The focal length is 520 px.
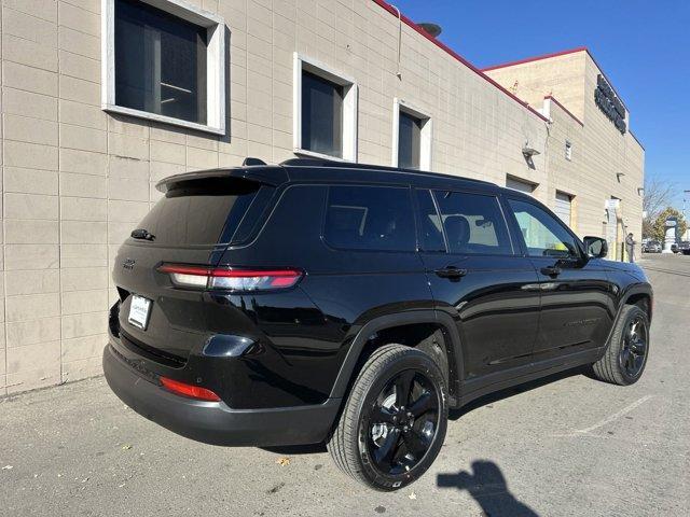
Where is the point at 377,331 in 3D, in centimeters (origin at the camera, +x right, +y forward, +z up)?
(19, 297, -42)

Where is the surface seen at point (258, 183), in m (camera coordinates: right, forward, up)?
(-0.47, 2.79, 0.40)

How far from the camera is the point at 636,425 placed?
415 centimetres

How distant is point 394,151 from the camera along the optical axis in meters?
9.26

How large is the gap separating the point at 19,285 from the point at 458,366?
3937 mm

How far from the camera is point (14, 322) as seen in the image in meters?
4.67

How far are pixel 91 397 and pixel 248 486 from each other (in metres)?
2.33

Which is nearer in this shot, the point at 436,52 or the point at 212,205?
the point at 212,205

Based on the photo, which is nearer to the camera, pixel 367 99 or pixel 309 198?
pixel 309 198

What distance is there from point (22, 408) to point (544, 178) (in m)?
16.0

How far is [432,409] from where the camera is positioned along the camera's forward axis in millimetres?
3287

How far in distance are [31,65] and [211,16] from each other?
7.10ft

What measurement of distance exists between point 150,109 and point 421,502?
4.90 meters

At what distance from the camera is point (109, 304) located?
5.40 metres

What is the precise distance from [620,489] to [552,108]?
54.6 ft

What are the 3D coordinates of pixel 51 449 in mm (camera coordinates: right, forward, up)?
(-2061, 3629, -1343)

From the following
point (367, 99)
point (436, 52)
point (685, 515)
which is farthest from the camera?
point (436, 52)

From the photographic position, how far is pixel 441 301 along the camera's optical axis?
3.27 meters

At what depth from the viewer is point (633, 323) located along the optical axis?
5254 mm

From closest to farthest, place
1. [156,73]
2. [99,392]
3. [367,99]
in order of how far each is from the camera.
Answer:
[99,392], [156,73], [367,99]

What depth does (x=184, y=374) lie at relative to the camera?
258 centimetres

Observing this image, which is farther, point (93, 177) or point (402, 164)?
point (402, 164)

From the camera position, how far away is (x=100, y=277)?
17.4 feet
